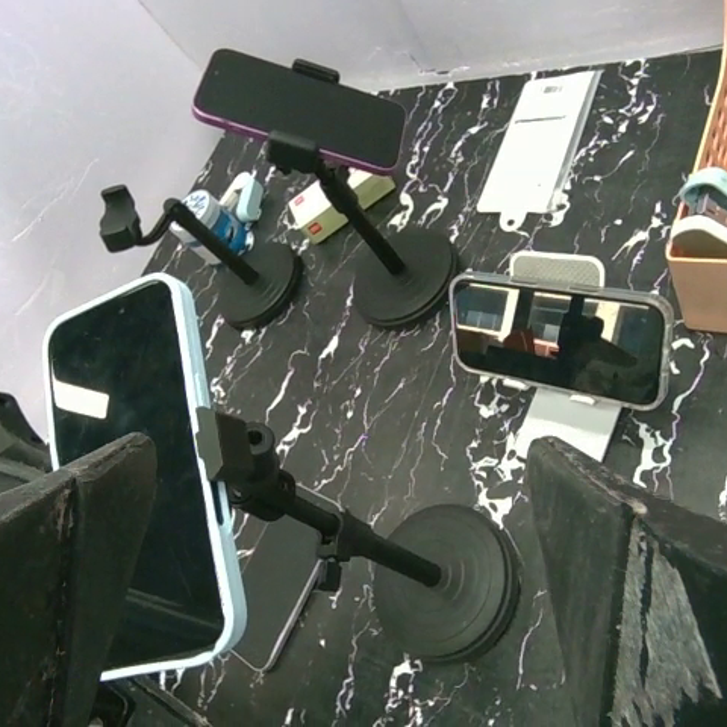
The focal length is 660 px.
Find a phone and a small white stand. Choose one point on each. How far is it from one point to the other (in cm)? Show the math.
Phone: at (256, 99), depth ~ 45.5 cm
Small white stand: at (570, 417), depth ~ 48.9 cm
Gap across the image ~ 31.9 cm
Depth gap = 48.9 - 45.5 = 3.4 cm
Straight-line distance = sqrt(gap across the image**2 + depth gap**2) = sqrt(31.9**2 + 3.4**2) = 32.1 cm
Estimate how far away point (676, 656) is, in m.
0.079
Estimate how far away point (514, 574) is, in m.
0.460
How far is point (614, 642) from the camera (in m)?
0.098
